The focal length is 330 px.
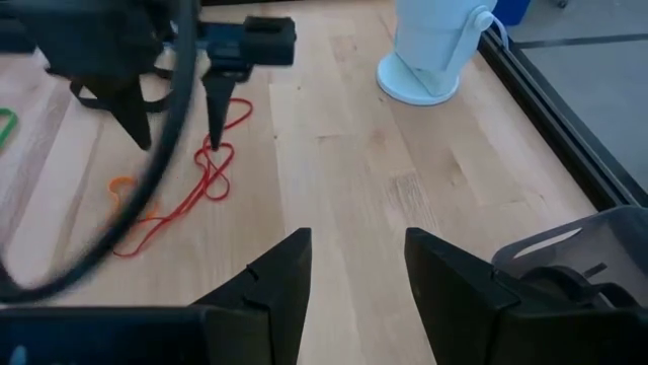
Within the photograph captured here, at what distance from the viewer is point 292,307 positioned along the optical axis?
0.247 feet

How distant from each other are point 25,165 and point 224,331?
0.41 m

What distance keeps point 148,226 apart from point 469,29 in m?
0.35

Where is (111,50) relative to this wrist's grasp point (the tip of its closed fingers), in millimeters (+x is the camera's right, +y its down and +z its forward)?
(-109, -80, 40)

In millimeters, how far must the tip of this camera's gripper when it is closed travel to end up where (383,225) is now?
194

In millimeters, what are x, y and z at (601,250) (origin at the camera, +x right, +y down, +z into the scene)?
(214, 51, 251)

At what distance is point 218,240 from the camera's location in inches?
11.21

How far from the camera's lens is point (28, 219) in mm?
292

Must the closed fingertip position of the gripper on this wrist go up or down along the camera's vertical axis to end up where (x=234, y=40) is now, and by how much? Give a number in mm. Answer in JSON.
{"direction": "up", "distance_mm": 108}

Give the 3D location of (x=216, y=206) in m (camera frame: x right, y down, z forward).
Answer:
(-0.102, 0.020, 0.305)

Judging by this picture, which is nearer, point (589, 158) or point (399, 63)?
point (589, 158)

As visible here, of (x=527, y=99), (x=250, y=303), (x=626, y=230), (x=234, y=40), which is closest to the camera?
(x=250, y=303)

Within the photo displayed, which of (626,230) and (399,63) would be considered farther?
(399,63)

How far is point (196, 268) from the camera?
0.27 m

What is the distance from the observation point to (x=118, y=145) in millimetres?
345

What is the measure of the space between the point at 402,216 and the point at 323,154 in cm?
10.4

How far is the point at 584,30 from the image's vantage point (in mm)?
2110

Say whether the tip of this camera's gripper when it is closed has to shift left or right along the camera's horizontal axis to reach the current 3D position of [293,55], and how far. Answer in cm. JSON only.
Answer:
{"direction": "left", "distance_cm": 3.1}

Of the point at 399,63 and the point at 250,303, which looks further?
the point at 399,63

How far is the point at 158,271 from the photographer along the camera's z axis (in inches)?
10.54

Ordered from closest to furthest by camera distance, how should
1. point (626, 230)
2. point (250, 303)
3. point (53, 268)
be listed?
point (250, 303) < point (626, 230) < point (53, 268)

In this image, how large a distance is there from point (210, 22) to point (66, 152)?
245 millimetres

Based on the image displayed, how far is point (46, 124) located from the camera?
0.36 m

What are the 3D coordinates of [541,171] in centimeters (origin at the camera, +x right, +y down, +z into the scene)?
(22.4, -1.3, 33.8)

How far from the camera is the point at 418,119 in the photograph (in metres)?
0.38

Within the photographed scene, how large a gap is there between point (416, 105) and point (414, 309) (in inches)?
9.43

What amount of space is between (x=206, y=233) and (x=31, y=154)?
0.22 m
